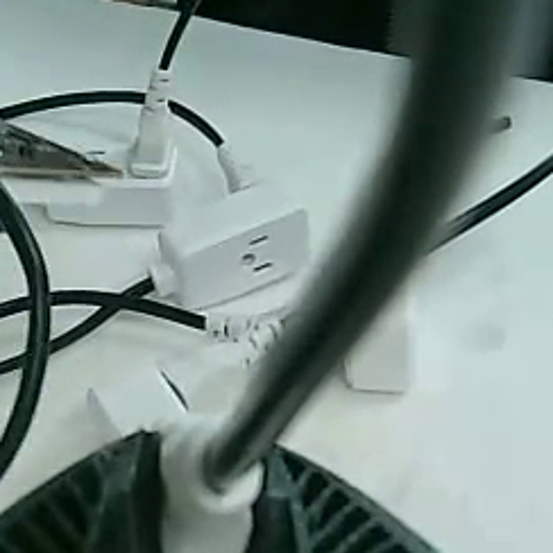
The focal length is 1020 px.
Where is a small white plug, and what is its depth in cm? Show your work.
Location: (152, 134)
Endpoints: (150, 78), (150, 177)
Apparent size = 177 - 78 = 99 px
Physical size ≈ 3.5 cm
Distance from the camera = focal length · physical size / apparent size = 1020 · 3.5 / 99 = 36.1 cm
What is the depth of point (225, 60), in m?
0.478
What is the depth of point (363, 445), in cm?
29.8
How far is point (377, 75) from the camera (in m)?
0.464
